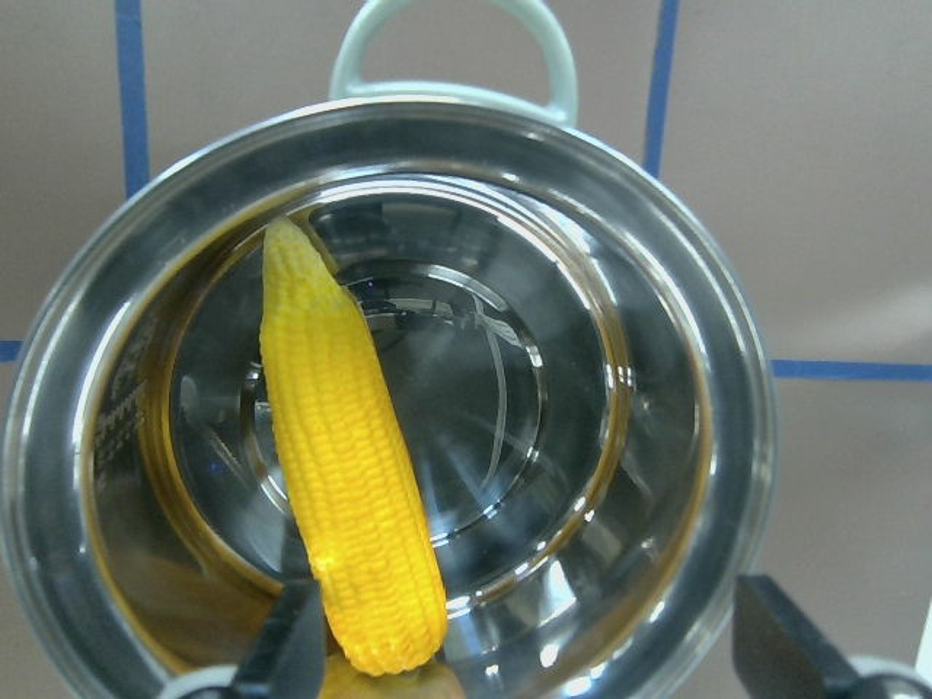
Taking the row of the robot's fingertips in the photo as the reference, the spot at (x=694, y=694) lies below it.
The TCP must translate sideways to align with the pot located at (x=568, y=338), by 28 millimeters right.
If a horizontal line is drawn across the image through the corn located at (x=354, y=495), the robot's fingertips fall below it.
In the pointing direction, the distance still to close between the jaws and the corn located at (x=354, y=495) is 78 millimeters.
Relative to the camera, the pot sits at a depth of 279 millimeters.
